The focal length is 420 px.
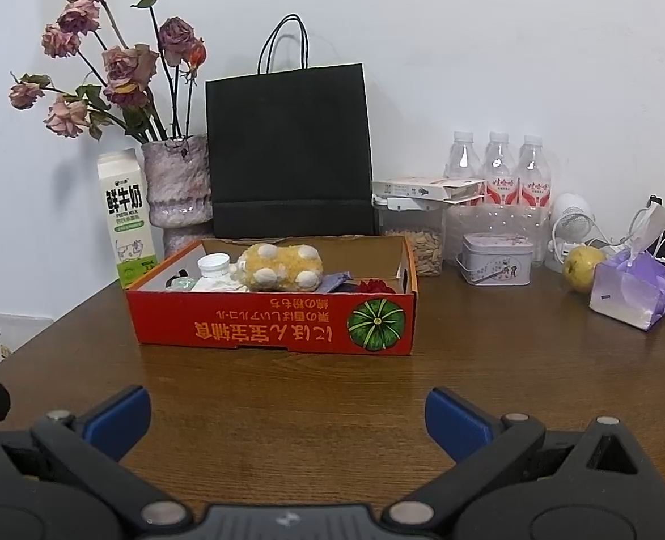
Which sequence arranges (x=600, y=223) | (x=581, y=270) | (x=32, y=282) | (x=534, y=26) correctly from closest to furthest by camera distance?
(x=581, y=270) → (x=534, y=26) → (x=600, y=223) → (x=32, y=282)

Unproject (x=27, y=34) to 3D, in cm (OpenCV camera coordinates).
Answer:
(-69.1, -57.1, 67.8)

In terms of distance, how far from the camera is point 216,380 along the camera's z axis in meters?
0.396

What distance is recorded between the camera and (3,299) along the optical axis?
0.930m

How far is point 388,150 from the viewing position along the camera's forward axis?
700 millimetres

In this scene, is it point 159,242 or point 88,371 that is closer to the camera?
point 88,371

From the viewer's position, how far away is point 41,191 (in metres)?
0.806

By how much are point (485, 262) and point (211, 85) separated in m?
0.497

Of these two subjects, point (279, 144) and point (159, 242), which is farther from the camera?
point (159, 242)

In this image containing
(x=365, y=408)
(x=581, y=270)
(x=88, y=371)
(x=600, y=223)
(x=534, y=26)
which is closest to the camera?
(x=365, y=408)

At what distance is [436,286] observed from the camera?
0.611 metres

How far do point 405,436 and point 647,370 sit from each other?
0.964 ft

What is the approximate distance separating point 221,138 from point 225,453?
48.3 cm

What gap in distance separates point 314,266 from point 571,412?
0.323 metres

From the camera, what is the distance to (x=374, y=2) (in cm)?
61.3

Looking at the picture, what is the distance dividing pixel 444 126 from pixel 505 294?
0.987 feet

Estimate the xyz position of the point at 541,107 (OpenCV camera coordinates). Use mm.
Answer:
(369, -284, 633)

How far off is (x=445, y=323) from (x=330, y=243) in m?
0.219

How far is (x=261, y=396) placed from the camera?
1.215 ft

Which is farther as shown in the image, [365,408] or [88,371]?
[88,371]

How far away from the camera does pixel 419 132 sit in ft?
2.239

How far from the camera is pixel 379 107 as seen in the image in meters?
0.677

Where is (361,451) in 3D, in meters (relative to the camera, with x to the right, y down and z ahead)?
(0.024, 0.137, 0.298)
